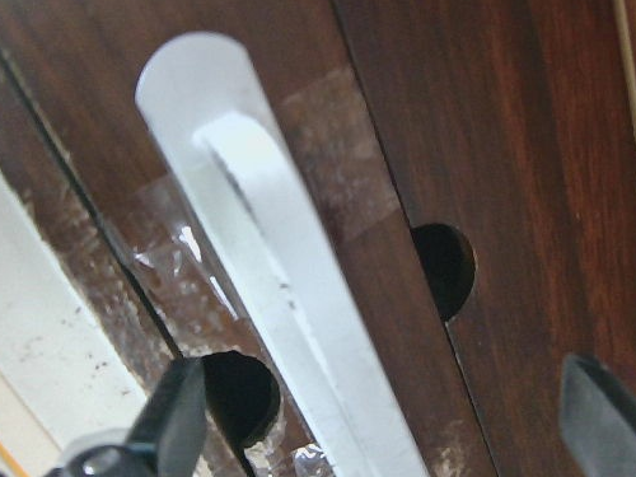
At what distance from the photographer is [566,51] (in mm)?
190

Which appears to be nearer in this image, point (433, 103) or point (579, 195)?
point (433, 103)

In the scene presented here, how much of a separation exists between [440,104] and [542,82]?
3.9 cm

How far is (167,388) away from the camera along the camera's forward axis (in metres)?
0.122

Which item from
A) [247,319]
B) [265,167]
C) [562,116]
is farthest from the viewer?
[562,116]

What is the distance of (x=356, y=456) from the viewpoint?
194 mm

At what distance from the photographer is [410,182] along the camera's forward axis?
0.184 metres

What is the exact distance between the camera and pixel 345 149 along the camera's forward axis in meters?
0.172

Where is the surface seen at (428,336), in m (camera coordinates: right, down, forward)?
(0.038, 0.033, 0.204)

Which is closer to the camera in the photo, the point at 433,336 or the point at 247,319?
the point at 247,319

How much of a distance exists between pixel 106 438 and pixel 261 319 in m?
0.058

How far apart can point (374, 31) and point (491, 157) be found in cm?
5.9

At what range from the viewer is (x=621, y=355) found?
247 millimetres

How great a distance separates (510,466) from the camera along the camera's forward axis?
24.1 cm

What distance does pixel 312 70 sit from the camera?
161 millimetres

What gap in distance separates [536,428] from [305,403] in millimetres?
110

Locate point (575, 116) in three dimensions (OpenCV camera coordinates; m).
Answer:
(0.088, -0.042, 0.200)

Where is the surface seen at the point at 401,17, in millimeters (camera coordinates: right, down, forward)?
(24, -63, 166)

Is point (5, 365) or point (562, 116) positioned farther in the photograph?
point (562, 116)

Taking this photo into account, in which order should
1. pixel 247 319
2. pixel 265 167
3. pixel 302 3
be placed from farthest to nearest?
pixel 247 319 > pixel 302 3 > pixel 265 167

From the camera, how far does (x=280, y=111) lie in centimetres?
16.1

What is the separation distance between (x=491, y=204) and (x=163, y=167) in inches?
4.26
